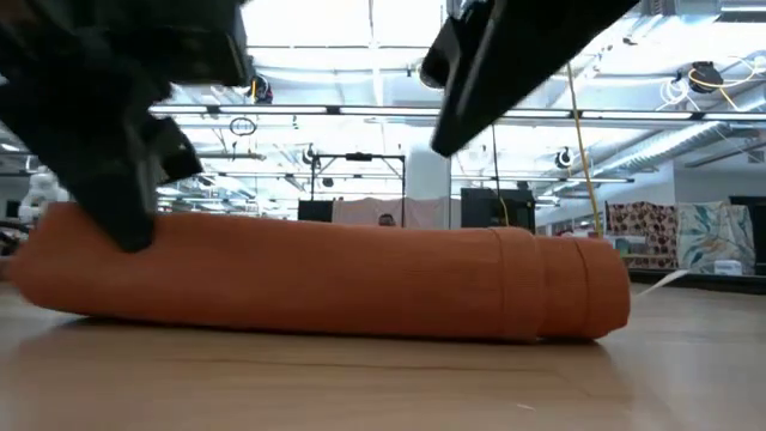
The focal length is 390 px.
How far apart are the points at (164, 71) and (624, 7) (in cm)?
22.6
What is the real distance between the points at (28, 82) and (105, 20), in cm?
4.5
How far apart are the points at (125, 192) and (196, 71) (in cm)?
9.1
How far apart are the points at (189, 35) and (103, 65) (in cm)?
5.2
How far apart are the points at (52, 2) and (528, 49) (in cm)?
20.9
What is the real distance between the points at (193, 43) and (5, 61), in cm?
7.8
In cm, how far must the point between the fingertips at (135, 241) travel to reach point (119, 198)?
2.0
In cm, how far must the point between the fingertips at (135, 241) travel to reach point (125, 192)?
2.2
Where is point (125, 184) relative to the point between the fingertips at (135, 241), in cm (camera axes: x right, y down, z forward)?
-0.2, -2.5, -0.4
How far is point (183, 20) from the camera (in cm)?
19.1
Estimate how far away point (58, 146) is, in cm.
16.5
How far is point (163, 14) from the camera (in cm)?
19.0
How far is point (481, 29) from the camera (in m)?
0.203
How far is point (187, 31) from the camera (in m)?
0.198
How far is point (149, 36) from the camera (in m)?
0.198
